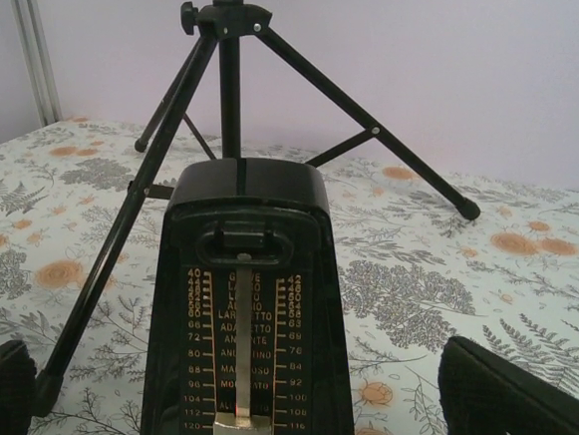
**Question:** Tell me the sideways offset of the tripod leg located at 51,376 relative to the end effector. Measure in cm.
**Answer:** 11.9 centimetres to the left

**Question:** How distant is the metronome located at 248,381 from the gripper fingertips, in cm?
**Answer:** Around 1.2 centimetres

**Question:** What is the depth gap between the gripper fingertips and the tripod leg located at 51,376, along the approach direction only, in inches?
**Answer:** Around 4.9 inches

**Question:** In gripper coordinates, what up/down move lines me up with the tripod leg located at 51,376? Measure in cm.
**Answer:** 13.5 centimetres down

